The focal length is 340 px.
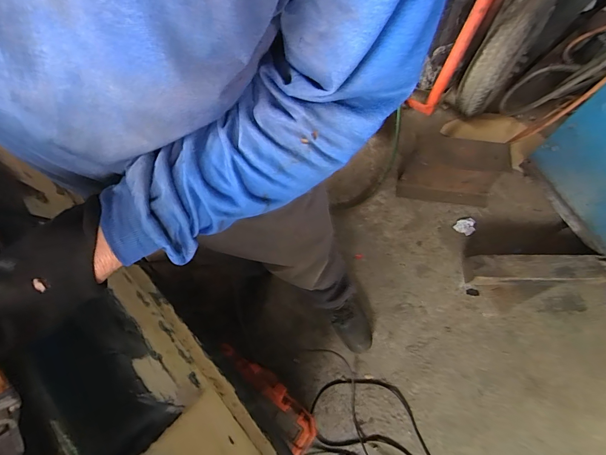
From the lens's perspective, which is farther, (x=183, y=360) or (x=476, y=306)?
(x=476, y=306)

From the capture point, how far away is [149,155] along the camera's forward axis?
0.27 m

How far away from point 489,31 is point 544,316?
0.99 metres

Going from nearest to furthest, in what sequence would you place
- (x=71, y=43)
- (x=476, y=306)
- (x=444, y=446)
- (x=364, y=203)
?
(x=71, y=43)
(x=444, y=446)
(x=476, y=306)
(x=364, y=203)

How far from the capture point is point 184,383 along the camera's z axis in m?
0.44

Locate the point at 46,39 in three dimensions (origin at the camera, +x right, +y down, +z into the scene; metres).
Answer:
(-0.152, -0.111, 0.199)

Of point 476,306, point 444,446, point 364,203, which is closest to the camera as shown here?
point 444,446

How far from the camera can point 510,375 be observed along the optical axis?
1050 millimetres

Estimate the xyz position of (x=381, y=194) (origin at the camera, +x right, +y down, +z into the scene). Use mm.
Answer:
(318, -135, 1359)

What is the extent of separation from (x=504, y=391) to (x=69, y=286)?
1206 millimetres

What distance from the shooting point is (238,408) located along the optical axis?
1.496 feet

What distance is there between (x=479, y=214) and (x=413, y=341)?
1.759ft

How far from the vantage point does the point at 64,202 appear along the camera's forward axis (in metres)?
0.57

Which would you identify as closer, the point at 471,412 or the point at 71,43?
the point at 71,43

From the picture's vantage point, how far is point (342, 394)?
1080mm

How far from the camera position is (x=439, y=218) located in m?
1.31

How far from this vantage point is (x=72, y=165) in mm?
274

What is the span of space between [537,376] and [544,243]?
437 mm

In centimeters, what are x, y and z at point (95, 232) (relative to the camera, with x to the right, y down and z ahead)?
(-15.7, 0.4, 25.3)

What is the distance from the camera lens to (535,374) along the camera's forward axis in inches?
41.02

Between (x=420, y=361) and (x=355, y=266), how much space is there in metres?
0.39

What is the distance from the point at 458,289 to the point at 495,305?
0.412 feet

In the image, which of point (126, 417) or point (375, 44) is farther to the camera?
point (126, 417)
